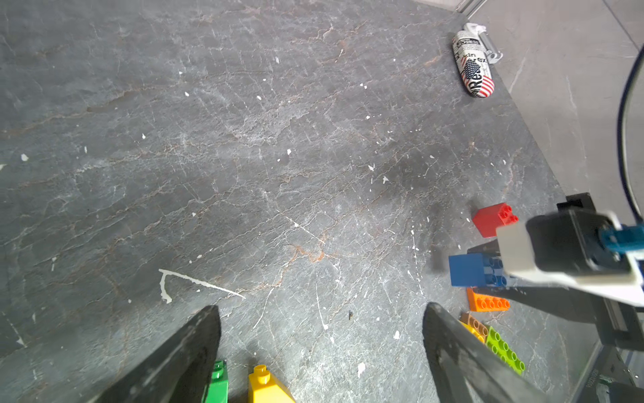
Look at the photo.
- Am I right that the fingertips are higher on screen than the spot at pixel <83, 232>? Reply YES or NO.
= NO
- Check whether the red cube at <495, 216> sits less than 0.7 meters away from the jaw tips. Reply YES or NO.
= YES
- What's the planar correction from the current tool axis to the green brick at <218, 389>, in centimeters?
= left by 6.4, down by 7.9
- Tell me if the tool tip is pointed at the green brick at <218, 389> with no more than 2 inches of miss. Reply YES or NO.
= NO
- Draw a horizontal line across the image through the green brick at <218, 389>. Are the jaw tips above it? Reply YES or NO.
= YES
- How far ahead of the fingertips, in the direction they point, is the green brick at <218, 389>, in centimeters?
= 1.2
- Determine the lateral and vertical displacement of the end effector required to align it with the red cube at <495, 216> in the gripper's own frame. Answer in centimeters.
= right by 24.7, down by 8.3
